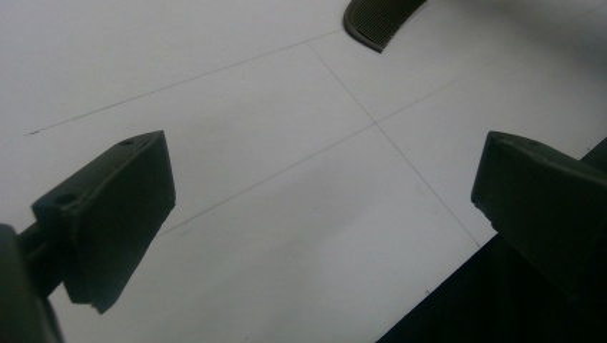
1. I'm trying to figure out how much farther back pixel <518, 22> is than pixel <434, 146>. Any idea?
About 9.8cm.
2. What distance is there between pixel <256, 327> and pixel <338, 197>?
About 8.7cm.
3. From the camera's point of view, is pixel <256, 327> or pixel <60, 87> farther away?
Pixel <60, 87>.
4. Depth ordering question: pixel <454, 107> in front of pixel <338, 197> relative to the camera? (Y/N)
N.
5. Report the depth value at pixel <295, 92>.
About 22.9cm.
